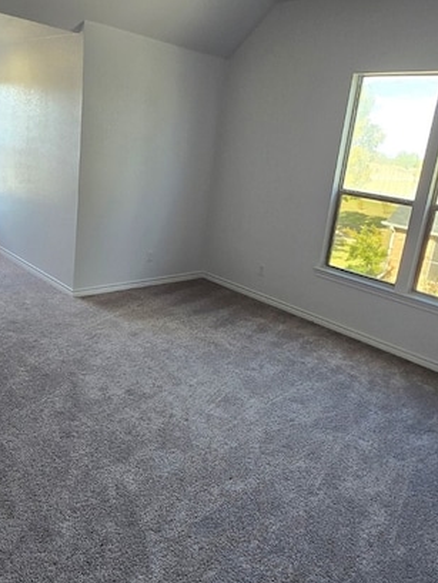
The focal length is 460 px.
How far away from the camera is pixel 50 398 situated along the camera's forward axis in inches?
109

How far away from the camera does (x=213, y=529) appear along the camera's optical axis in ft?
6.62

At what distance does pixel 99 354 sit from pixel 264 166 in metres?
2.58

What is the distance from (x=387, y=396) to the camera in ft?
10.8

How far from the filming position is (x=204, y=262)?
18.1 ft

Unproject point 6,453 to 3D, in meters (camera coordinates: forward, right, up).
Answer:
(2.27, -1.07, -0.81)

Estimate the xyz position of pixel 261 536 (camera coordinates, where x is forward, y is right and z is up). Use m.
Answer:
(2.02, 0.18, -1.05)

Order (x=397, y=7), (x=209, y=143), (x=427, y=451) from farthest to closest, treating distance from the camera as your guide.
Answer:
(x=209, y=143) > (x=397, y=7) > (x=427, y=451)

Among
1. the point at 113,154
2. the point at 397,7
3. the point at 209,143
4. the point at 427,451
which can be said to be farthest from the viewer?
the point at 209,143

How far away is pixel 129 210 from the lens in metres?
4.56

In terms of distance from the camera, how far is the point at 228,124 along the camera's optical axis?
4.92 meters

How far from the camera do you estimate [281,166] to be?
4.53 meters

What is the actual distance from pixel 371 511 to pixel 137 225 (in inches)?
133

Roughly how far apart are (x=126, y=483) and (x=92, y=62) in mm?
3420

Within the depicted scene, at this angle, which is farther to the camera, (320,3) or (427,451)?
(320,3)

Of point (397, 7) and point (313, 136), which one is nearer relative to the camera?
point (397, 7)

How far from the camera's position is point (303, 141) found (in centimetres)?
432

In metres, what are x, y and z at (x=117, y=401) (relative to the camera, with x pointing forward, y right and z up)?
(2.82, -0.64, -0.67)

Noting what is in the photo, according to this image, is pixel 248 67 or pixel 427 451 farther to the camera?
pixel 248 67

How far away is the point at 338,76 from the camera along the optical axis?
156 inches

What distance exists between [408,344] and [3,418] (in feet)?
10.2

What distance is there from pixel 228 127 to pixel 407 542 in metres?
4.11

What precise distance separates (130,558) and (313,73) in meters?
4.01
